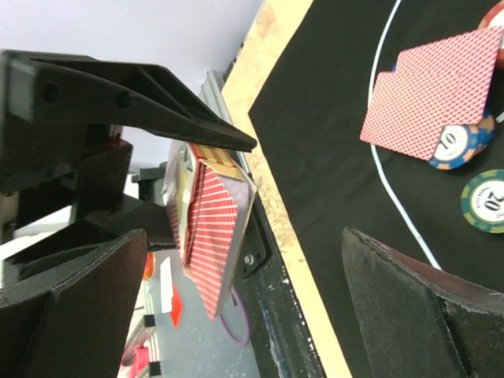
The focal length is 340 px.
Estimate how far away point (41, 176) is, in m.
0.164
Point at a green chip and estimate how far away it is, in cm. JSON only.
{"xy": [499, 196], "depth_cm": 21.2}
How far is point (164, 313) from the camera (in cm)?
75.9
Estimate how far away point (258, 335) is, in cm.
44.0
